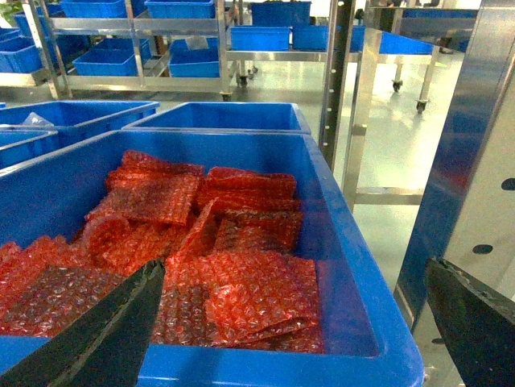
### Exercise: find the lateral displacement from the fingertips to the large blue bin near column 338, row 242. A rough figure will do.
Estimate: 4 cm right.

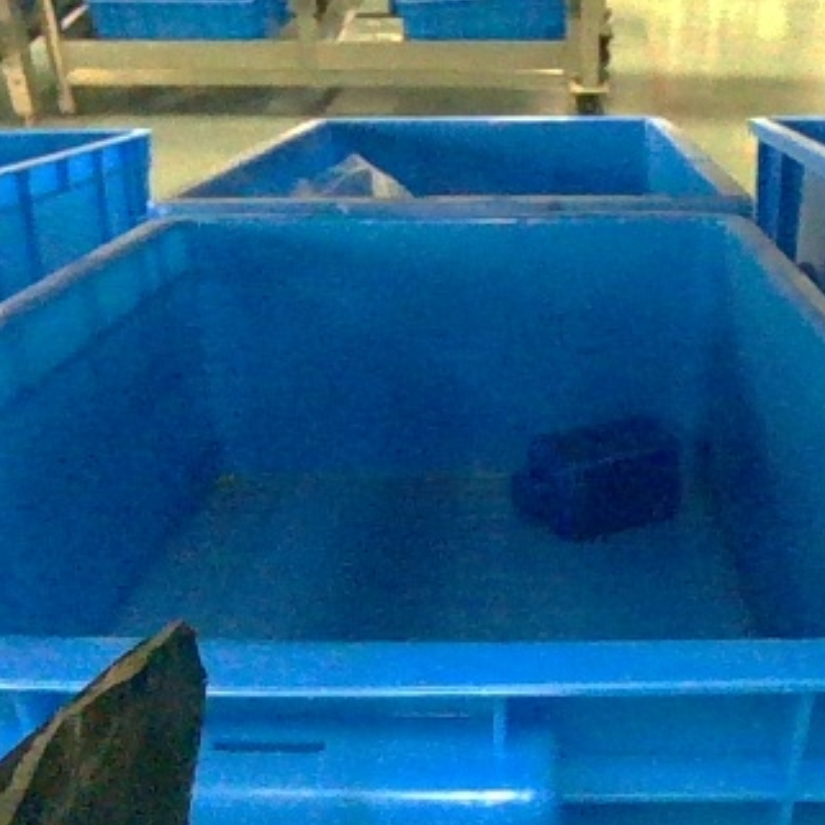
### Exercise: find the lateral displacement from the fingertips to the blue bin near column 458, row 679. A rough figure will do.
Estimate: 2 cm left.

